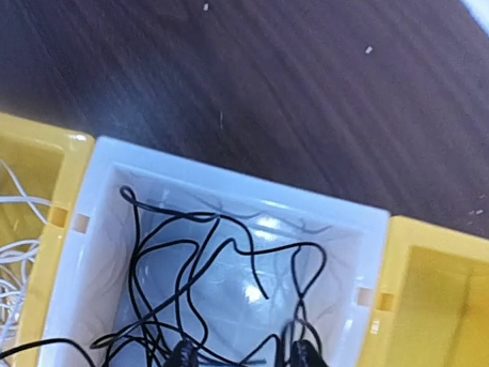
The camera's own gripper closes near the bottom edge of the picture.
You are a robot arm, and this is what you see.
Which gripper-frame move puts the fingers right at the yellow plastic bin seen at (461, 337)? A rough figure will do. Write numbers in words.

Right: fifteen centimetres; down: ten centimetres; forward: seven centimetres.

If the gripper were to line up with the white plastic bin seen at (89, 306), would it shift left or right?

Left.

